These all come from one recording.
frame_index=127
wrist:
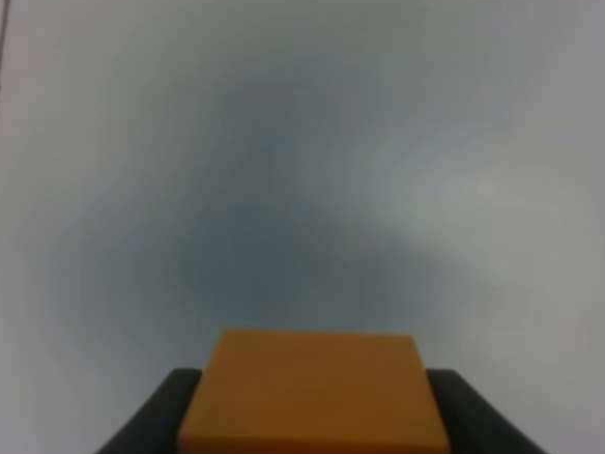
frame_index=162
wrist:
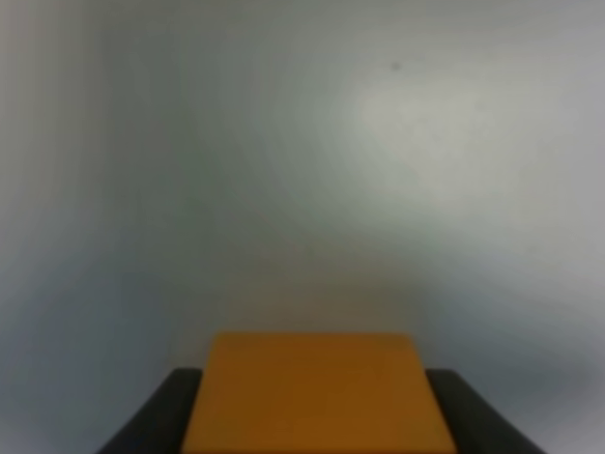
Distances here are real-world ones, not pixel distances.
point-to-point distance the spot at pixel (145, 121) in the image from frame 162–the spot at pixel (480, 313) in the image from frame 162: 8.5 cm
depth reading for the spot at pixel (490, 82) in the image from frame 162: 12.7 cm
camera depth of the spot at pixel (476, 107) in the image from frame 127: 26.1 cm
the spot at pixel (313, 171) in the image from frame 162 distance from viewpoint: 13.3 cm
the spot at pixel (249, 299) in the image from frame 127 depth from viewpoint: 27.8 cm
